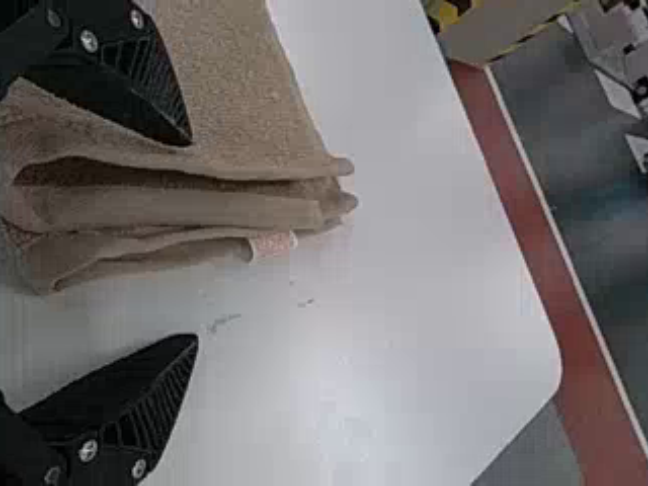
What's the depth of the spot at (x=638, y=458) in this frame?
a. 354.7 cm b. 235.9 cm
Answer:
b
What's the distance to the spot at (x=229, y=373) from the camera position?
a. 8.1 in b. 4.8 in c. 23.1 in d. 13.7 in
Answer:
a
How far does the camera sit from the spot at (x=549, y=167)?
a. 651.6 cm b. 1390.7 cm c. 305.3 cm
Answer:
c
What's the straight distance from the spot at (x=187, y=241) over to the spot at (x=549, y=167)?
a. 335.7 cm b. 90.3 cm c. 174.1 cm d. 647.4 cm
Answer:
a
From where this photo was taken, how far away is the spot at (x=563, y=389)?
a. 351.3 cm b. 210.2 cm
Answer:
b
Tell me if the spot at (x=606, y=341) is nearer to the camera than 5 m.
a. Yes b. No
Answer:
a
